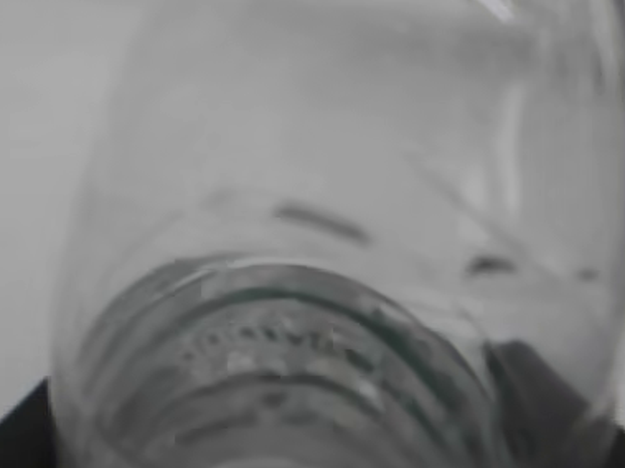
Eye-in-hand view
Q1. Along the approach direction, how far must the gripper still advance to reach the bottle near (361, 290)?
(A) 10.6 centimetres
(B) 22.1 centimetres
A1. (A) 10.6 centimetres

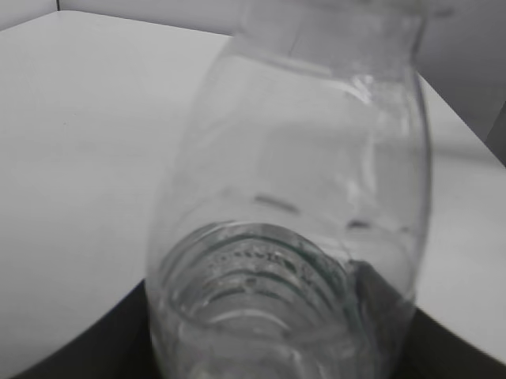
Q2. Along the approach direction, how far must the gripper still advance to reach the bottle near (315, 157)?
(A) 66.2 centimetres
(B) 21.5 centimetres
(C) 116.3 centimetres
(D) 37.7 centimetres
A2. (B) 21.5 centimetres

